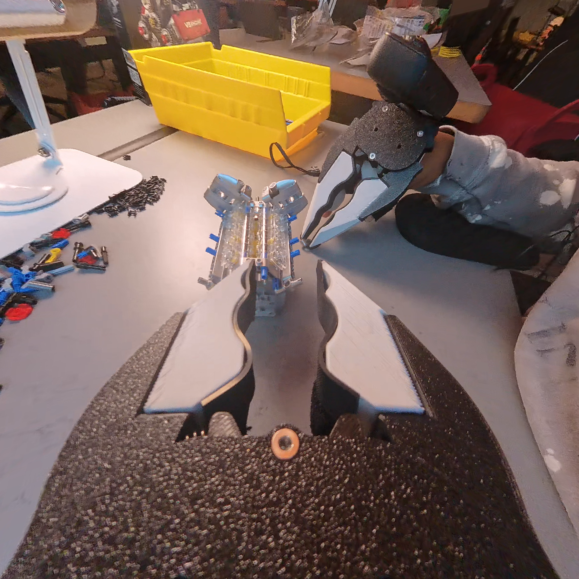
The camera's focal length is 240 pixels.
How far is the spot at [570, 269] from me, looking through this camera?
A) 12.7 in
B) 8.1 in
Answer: B)
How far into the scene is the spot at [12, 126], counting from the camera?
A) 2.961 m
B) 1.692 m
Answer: B)
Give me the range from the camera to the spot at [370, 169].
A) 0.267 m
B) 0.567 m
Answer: A)
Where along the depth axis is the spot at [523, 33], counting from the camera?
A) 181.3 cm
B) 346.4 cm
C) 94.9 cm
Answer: B)
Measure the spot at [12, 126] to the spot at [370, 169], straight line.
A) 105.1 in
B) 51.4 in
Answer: A)
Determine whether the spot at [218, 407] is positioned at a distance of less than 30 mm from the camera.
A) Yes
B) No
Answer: B)
